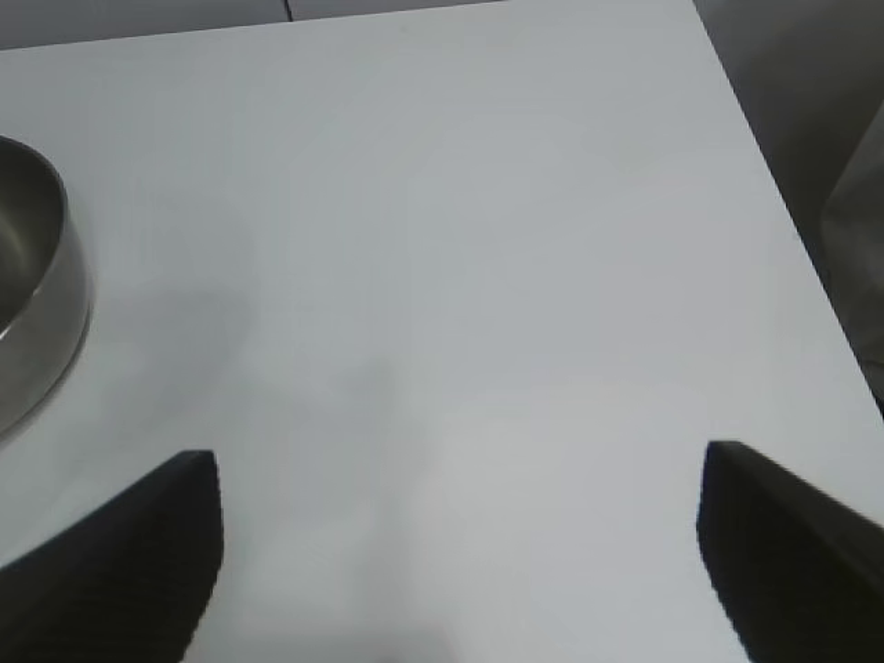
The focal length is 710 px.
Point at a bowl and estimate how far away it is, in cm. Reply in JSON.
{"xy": [44, 282], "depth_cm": 33.7}
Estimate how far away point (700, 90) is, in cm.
52.4
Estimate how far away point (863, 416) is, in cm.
35.3
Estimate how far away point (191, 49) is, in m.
0.580
